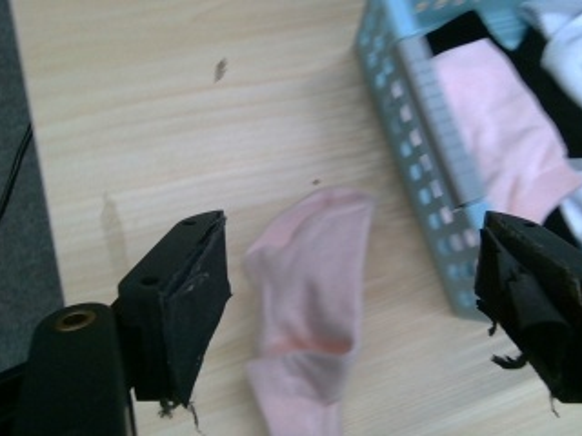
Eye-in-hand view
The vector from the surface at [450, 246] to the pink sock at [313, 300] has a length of 8.1 cm.
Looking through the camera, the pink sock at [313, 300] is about 22.5 cm away.
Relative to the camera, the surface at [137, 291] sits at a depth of 6.9 cm.
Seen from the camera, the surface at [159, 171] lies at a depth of 23.6 cm.
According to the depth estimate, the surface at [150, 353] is 7.1 cm from the camera.
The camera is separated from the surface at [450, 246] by 20.7 cm.
